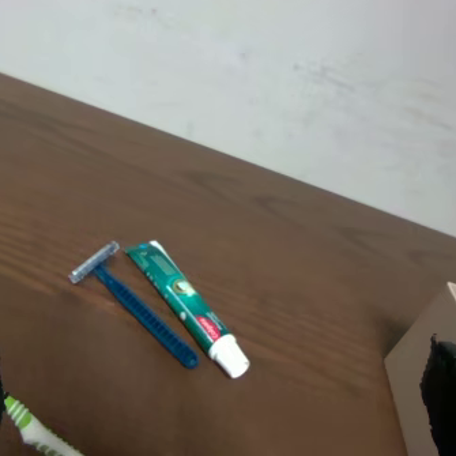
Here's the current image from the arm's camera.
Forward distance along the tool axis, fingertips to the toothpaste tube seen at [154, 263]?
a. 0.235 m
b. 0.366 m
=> a. 0.235 m
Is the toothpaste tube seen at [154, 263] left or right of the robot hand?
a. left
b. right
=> a. left
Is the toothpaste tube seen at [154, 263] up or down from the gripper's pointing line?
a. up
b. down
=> b. down
